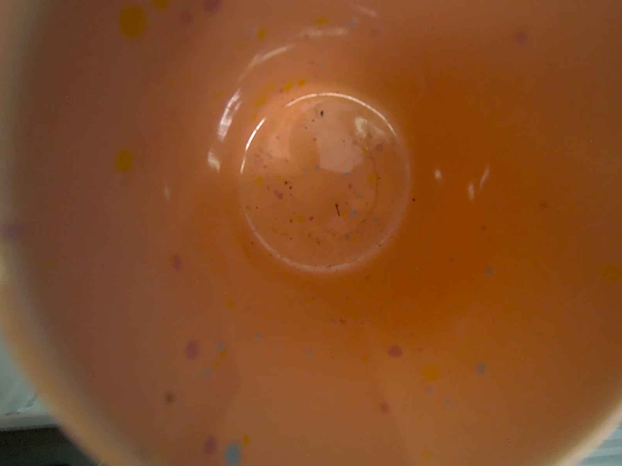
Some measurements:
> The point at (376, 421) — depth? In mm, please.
About 53 millimeters
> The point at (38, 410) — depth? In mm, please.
About 149 millimeters
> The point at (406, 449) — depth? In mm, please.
About 59 millimeters
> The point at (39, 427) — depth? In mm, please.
About 151 millimeters
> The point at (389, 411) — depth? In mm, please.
About 70 millimeters
